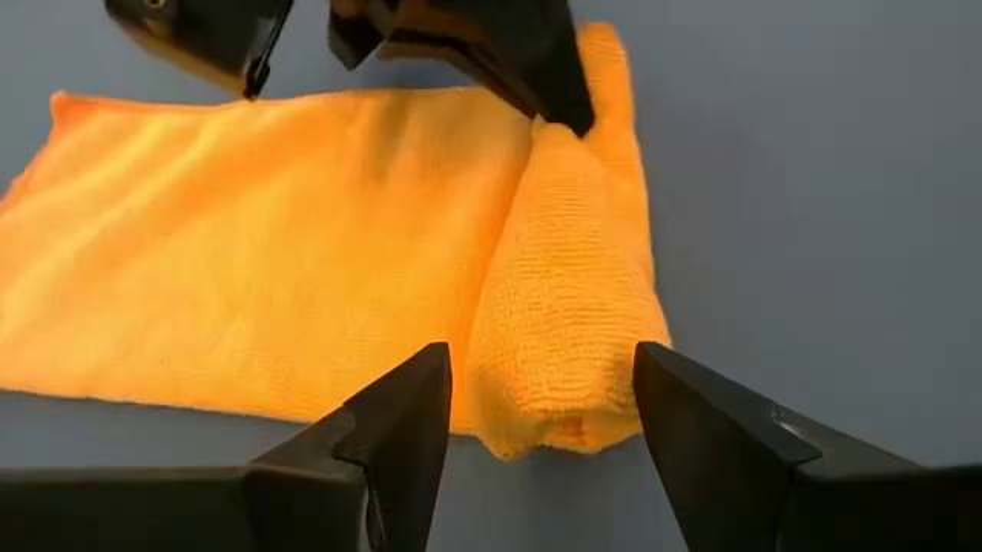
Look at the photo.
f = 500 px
Q1. How far forward must the end effector still travel before its fingertips draw level with the cloth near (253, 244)?
(1) 95 mm
(2) 183 mm
A1. 1

Q2. What left-right shift would put the TCP in line with the cloth?
(1) 108 mm to the left
(2) 108 mm to the right
A2. 1

